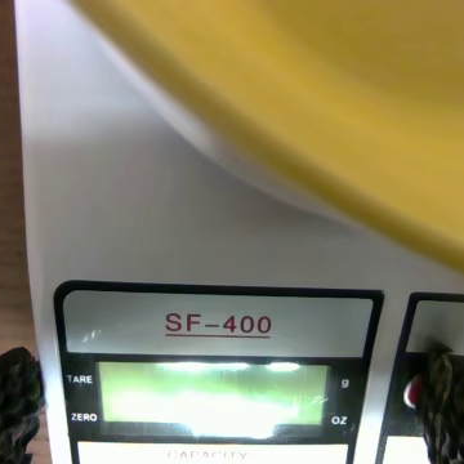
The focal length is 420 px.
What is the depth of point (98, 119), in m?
0.077
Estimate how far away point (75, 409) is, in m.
0.095
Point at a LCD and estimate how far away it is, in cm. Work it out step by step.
Location: (231, 398)
Endpoints: (101, 399), (325, 399)
Apparent span = 325 - 101 = 224 px
Real span: about 5.1 cm
Depth = focal length * real span / apparent span = 420 * 5.1 / 224 = 9.6 cm
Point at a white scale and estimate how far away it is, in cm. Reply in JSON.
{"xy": [223, 303], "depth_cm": 8.7}
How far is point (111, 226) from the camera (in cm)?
8.2
